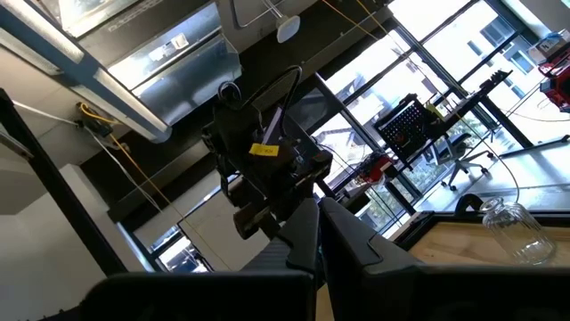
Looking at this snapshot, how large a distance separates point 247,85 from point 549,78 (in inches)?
125.76

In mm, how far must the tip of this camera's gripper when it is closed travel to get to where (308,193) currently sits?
326

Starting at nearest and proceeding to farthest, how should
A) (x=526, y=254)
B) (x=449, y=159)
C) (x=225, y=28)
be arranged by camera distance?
1. (x=526, y=254)
2. (x=225, y=28)
3. (x=449, y=159)

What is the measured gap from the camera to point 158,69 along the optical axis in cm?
249.0

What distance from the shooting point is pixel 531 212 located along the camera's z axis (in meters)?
0.502

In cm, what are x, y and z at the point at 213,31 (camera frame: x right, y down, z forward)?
(-70.6, -117.9, 263.6)

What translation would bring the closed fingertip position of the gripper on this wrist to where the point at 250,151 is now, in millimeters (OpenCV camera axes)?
(-70, -33, 321)

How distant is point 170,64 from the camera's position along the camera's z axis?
253.0 centimetres

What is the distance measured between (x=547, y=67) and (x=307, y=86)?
2879 mm

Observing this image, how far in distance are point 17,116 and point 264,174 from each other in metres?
0.695

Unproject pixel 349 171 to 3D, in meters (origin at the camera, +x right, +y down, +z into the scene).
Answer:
(0.693, 0.127, 3.413)

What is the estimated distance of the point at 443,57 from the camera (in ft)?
12.124

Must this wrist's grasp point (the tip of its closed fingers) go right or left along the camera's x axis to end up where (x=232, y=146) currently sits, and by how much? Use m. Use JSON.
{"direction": "left", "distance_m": 0.095}

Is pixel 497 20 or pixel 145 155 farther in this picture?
pixel 497 20

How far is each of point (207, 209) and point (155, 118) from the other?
1.279 meters

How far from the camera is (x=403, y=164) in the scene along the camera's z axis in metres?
2.460

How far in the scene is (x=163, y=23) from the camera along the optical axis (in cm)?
213.1

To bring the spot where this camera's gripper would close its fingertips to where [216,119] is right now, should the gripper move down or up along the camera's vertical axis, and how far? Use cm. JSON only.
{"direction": "up", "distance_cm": 7.7}

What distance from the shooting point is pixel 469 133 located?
3356 millimetres

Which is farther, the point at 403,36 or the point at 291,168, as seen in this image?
the point at 403,36

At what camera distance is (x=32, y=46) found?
3.856 ft

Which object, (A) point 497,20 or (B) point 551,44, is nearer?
(B) point 551,44

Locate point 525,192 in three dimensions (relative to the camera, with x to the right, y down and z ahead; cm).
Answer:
(187.6, 25.0, 228.7)

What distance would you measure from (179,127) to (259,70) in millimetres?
1174

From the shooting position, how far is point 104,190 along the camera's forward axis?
10.878 ft

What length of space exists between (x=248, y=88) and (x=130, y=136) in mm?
1483

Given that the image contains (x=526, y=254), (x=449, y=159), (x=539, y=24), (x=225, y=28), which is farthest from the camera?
(x=539, y=24)
